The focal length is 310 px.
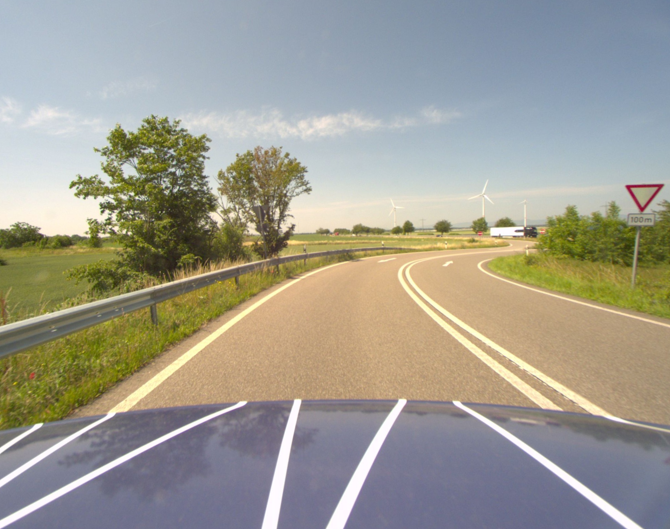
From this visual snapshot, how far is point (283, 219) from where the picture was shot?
21619 mm

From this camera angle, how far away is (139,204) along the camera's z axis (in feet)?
34.0

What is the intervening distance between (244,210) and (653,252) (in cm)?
3060

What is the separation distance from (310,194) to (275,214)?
11.1 feet

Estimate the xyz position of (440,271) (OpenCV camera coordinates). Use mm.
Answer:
(5451, 353, 17313)

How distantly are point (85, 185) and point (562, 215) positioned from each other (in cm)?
3333

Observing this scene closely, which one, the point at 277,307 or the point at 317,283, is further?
the point at 317,283

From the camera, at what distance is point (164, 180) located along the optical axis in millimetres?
11971

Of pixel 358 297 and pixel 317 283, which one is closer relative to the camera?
pixel 358 297

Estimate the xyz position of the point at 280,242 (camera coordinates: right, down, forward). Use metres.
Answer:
(-4.26, -1.66, 23.02)

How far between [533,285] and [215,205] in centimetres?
1370

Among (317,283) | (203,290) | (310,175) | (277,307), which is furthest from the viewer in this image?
(310,175)

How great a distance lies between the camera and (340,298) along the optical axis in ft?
29.5

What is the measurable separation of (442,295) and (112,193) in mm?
11163

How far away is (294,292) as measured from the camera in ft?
32.4

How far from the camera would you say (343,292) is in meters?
10.1

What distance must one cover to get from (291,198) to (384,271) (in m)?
8.61

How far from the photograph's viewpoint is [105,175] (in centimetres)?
1069

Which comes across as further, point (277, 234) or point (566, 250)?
point (566, 250)

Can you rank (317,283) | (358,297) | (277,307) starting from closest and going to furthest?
(277,307) → (358,297) → (317,283)

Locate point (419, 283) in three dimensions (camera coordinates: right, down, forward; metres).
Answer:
(3.12, 0.71, 12.47)

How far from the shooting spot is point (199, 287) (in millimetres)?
6666

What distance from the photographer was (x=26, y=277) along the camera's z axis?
107 feet
